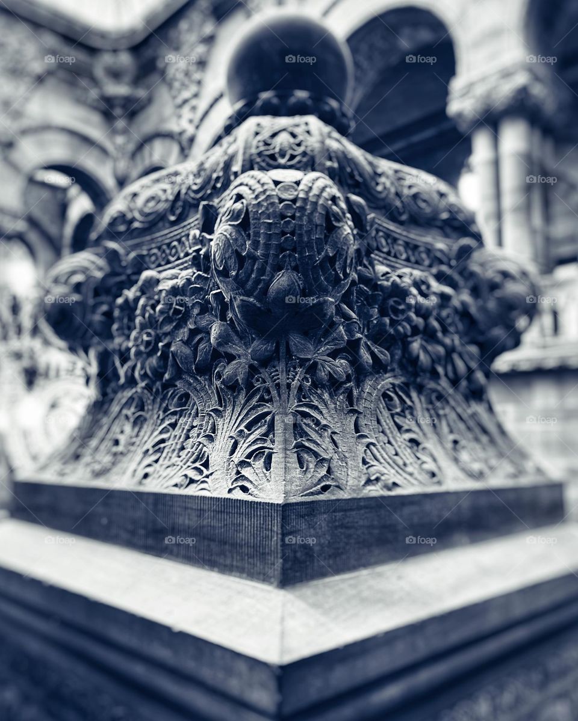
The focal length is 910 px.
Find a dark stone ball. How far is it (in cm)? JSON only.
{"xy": [289, 59], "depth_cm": 146.7}
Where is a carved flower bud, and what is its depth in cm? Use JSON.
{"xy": [284, 291], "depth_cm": 123.1}
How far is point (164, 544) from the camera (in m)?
1.315
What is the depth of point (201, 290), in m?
1.376
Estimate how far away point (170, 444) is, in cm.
136.7
